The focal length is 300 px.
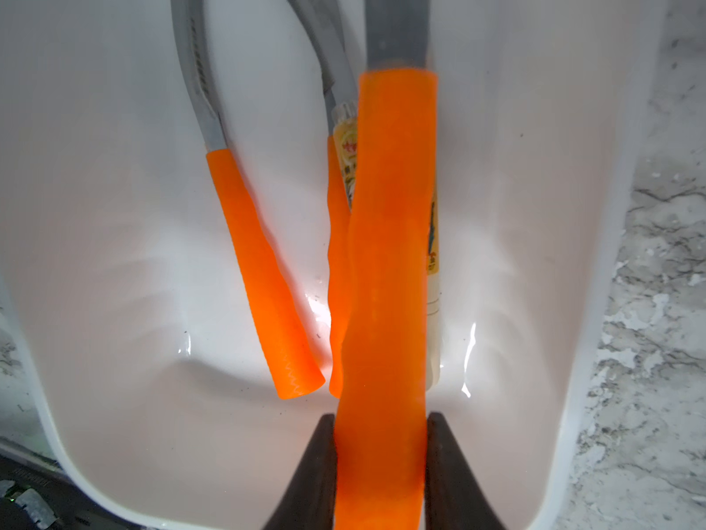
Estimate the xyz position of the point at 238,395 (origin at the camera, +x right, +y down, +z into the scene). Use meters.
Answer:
(-0.077, 0.083, 0.207)

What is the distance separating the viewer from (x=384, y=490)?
81 mm

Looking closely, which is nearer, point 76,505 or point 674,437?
point 674,437

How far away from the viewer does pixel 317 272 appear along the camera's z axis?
0.185 meters

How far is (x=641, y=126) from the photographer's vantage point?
0.459 ft

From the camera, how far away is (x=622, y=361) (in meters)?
0.170

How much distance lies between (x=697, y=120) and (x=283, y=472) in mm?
280

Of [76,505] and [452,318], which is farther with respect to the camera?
[76,505]

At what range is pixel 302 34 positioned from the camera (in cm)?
15.3

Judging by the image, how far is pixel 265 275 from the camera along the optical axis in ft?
0.572

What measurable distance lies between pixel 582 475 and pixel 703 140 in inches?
7.97

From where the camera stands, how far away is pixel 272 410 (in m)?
0.202

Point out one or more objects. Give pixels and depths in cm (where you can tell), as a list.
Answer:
- white tray (589, 322)
- held sickle (383, 275): 8.3 cm

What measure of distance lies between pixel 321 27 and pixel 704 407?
0.981ft

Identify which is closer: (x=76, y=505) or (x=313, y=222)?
(x=313, y=222)

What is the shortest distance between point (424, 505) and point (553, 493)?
75mm

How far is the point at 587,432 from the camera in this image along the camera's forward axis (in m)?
0.185

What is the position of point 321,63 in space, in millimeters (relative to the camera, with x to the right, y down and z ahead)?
(-15, -92, 146)
